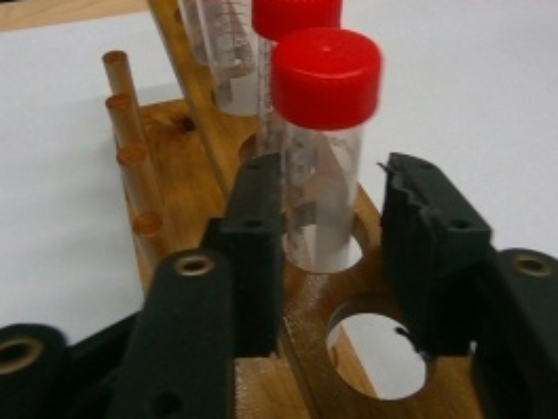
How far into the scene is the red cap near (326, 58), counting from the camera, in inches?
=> Measured from the camera, the red cap near (326, 58) is 3.1 inches away.
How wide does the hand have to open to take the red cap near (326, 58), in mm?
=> Edge to edge, the red cap near (326, 58) spans 18 millimetres.
